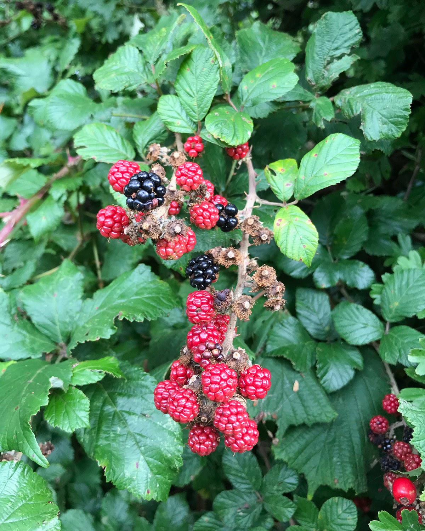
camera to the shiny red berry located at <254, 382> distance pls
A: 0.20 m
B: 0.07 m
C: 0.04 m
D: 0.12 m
A
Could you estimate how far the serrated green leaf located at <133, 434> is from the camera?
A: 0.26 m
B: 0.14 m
A
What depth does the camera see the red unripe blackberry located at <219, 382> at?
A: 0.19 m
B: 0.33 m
A
